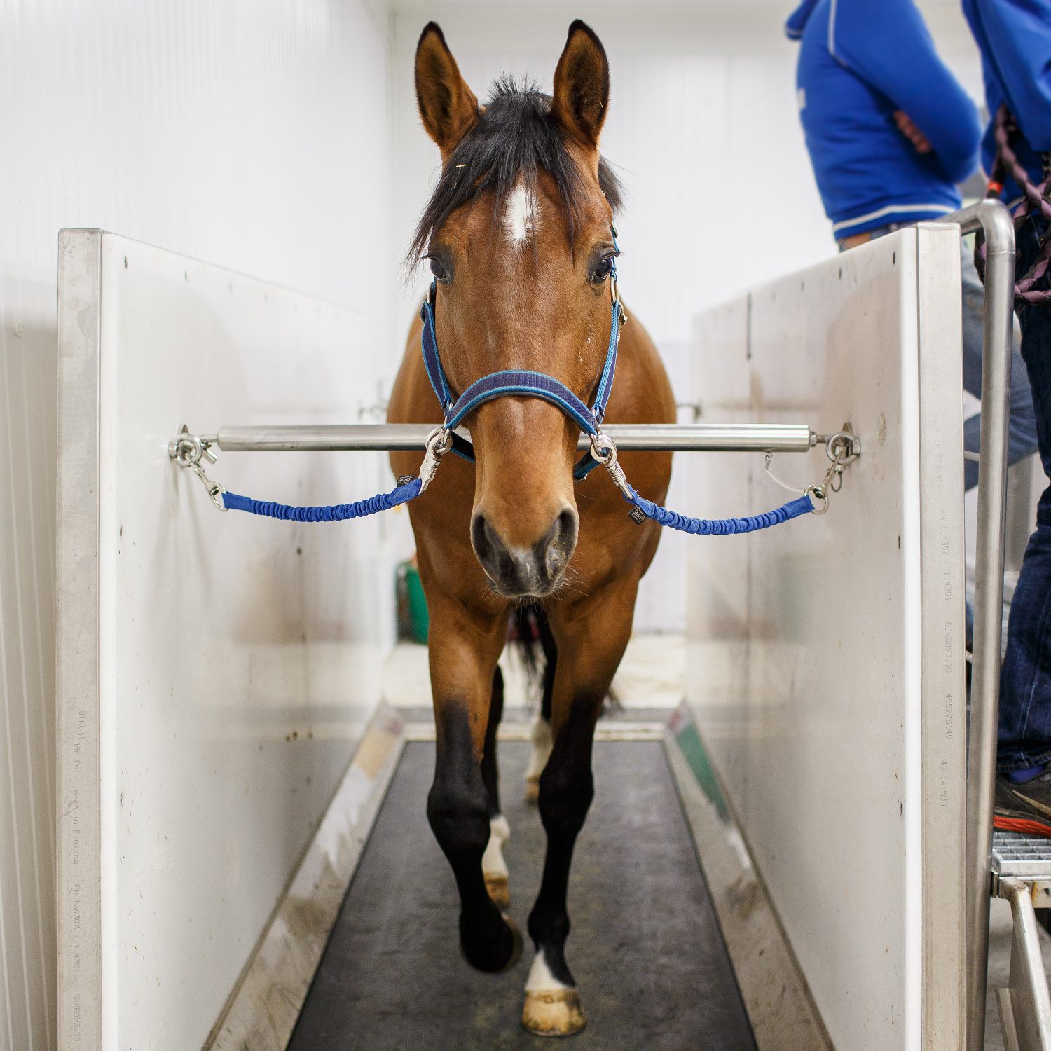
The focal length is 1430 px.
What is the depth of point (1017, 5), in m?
2.863
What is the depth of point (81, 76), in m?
2.731
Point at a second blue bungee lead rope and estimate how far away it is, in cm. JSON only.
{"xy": [325, 512], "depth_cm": 268.2}
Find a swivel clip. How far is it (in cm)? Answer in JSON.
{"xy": [193, 459], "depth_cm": 262.8}
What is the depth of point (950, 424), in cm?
239.4
